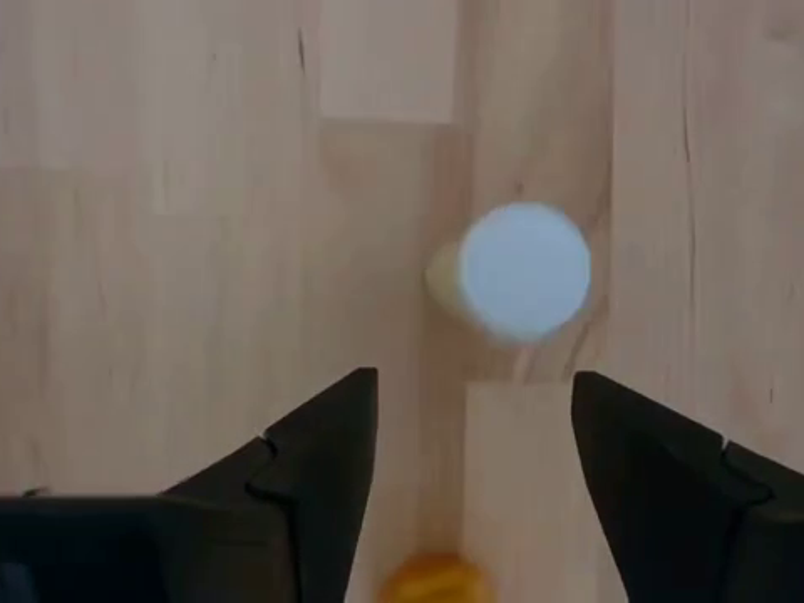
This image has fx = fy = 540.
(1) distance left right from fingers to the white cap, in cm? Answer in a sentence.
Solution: The lateral move that lines the hand up with the white cap is 0.7 centimeters to the right.
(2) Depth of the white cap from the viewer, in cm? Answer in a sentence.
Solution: The camera is separated from the white cap by 10.5 centimeters.
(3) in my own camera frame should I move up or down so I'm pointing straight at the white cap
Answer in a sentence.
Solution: Pointing the TCP at the white cap means moving it in the image up.
